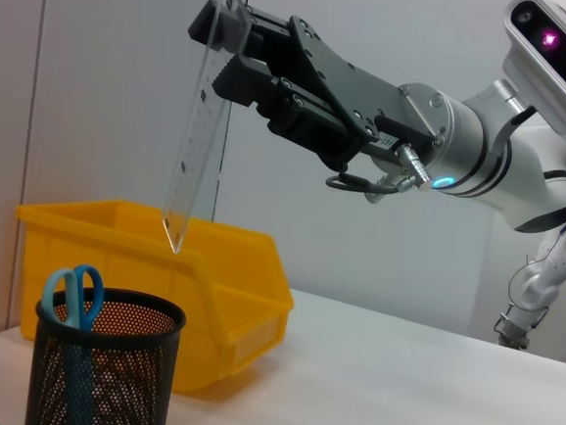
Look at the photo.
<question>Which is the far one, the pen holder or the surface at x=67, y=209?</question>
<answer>The surface at x=67, y=209.</answer>
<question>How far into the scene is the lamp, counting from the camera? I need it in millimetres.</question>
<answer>Lamp not found.</answer>
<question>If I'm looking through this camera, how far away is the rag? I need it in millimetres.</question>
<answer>Not in this picture.</answer>
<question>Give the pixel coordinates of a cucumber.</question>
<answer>Not in view.</answer>
